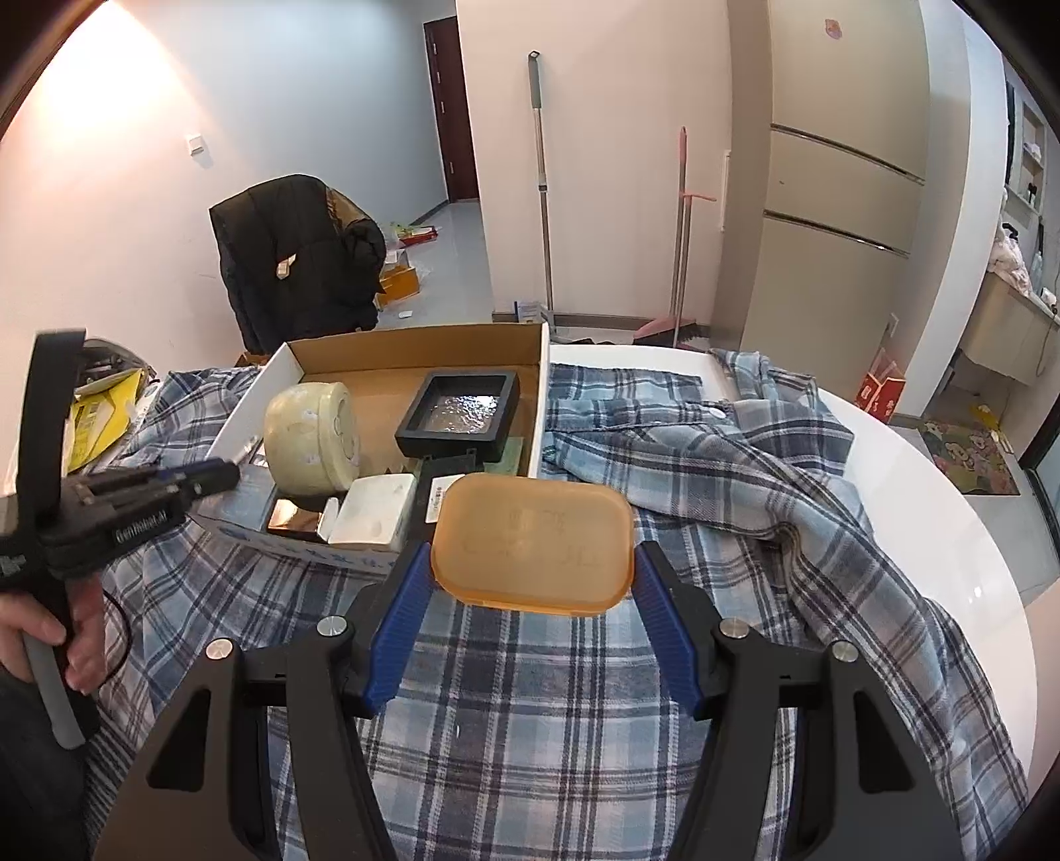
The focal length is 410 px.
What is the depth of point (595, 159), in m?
1.181
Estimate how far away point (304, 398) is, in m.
0.211
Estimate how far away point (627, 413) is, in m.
0.267
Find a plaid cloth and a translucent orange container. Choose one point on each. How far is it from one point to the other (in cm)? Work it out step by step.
Plaid cloth: pixel (528, 736), depth ≈ 14.9 cm
Translucent orange container: pixel (531, 545), depth ≈ 11.5 cm
Offset across the image ≈ 10.3 cm
Depth offset = 14.9 − 11.5 = 3.4 cm
Total distance = √(offset across the image² + depth offset²) = √(10.3² + 3.4²) = 10.8 cm
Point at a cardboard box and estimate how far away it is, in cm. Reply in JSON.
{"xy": [384, 369], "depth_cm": 33.3}
